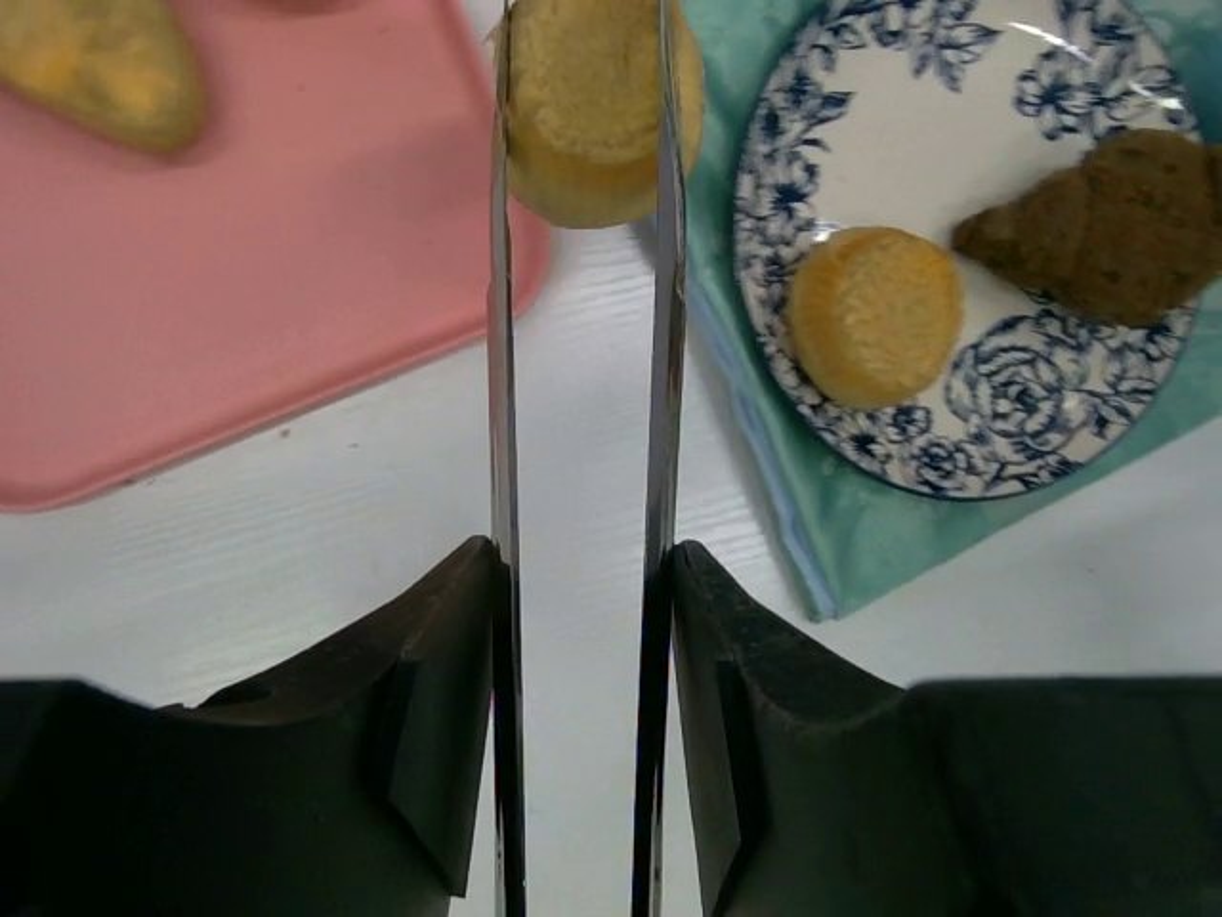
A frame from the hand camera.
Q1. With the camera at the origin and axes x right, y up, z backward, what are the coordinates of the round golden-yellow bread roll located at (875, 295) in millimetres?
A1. (90, 61, -260)

